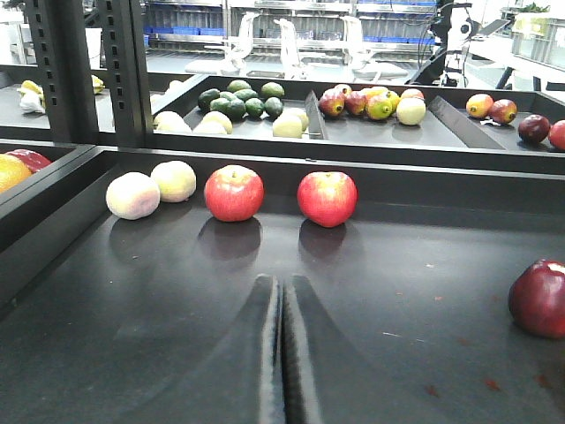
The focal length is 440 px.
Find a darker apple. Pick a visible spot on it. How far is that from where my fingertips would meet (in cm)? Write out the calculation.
Where the fingertips would meet: pixel (280, 308), depth ≈ 12.0 cm
Darker apple: pixel (536, 298), depth ≈ 48.0 cm
Ahead = object depth - fingertip depth = 48.0 - 12.0 = 36.0 cm
Right of the fingertips ≈ 28.0 cm
Down from the fingertips ≈ 7.8 cm
Total distance = √(ahead² + right² + down²) = √(36.0² + 28.0² + 7.8²) = 46.3 cm
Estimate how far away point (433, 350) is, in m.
0.482
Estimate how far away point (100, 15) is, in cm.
79.5
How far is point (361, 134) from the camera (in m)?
1.211
